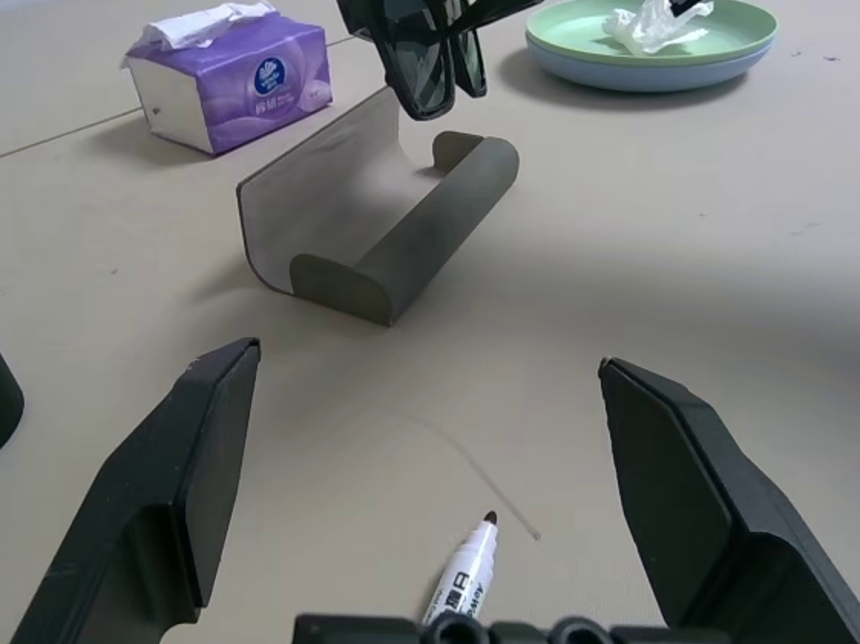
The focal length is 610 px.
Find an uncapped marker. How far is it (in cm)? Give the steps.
Location: (457, 583)
Edges: (448, 564), (491, 583)
Span in the image = √((491 − 448)² + (583 − 564)²) = 47 px
True span ≈ 1.4 cm
Distance = focal length × true span ÷ span in the image = 610 × 1.4 ÷ 47 = 18.2 cm
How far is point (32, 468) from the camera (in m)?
0.242
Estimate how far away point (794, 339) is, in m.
0.262
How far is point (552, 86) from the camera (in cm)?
49.7
